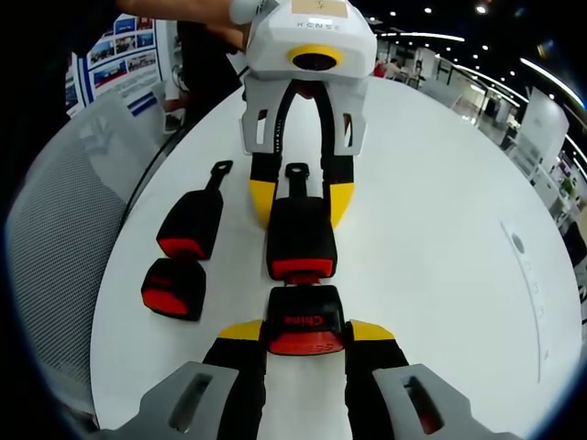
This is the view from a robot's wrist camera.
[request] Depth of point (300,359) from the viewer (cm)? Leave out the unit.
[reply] 11.5
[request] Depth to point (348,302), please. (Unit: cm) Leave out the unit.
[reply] 14.3
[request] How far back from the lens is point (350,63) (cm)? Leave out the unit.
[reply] 8.9
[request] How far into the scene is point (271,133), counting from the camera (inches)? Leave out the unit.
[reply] 5.3
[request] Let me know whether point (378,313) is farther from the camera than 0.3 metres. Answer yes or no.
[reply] No.
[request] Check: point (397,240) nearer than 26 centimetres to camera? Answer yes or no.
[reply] Yes.
